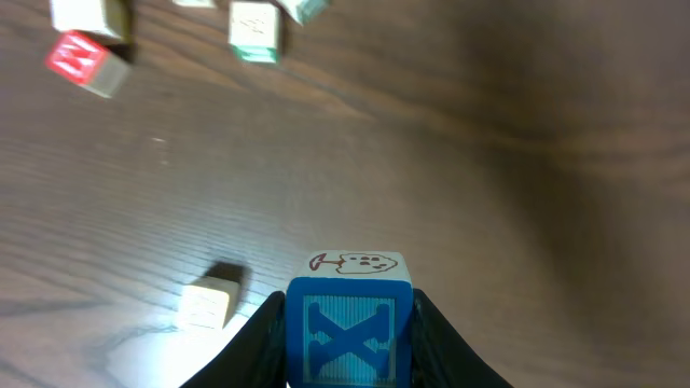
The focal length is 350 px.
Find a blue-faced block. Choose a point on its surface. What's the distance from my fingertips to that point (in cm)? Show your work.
Where the fingertips would meet: at (341, 320), depth ≈ 9.5 cm
Blue-faced block: at (348, 303), depth ≈ 8.3 cm
Forward = object depth - fingertip depth = 8.3 - 9.5 = -1.2 cm
Right of the fingertips ≈ 0.2 cm
Down from the fingertips ≈ -0.9 cm
Total distance = √(forward² + right² + down²) = √((-1.2)² + 0.2² + (-0.9)²) = 1.5 cm
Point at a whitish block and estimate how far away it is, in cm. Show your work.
Pixel: (254, 23)
Edges: (230, 30), (279, 33)
Size in the image = √((279 - 230)² + (33 - 30)²) = 49 px
Actual size ≈ 3.3 cm
Distance = focal length × actual size / size in the image = 350 × 3.3 / 49 = 23.6 cm
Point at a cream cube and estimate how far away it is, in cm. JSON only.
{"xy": [97, 16], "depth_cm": 23.5}
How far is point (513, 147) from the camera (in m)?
0.276
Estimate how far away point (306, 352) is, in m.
0.083
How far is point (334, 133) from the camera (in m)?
0.271
